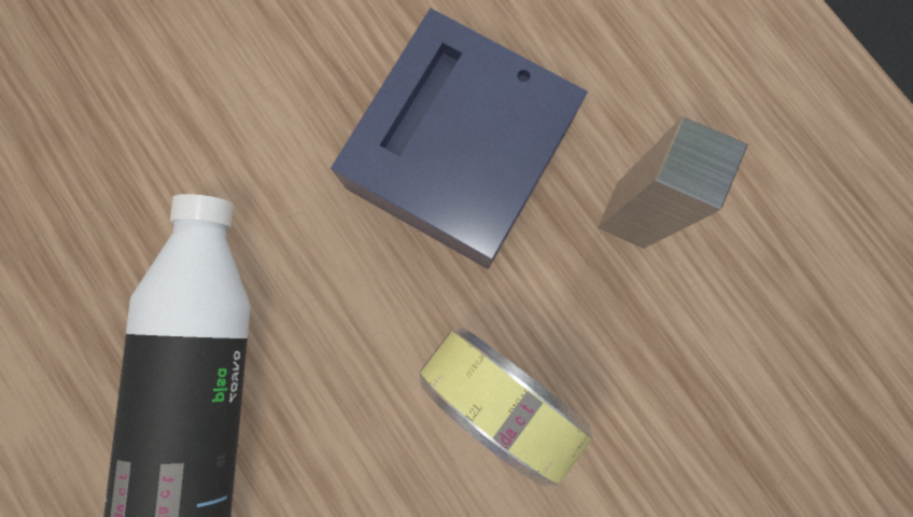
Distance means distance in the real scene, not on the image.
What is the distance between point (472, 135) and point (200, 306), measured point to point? 161 mm
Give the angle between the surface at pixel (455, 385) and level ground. 37 degrees
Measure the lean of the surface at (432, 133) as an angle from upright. 90 degrees
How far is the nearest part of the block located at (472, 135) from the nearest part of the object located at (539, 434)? 37 mm
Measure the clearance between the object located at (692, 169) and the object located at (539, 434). 94 mm
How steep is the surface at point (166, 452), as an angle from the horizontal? 17 degrees
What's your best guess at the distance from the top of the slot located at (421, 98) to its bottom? 12 mm
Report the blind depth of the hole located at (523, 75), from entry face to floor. 7 mm
